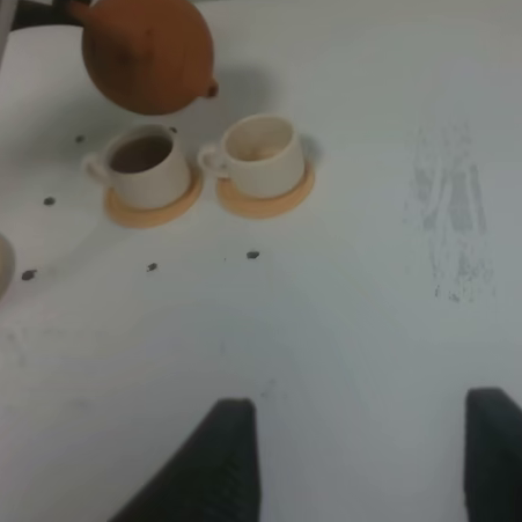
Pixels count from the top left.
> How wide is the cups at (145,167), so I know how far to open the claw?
Approximately 0.055 meters.
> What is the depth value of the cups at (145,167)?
Approximately 0.520 meters.
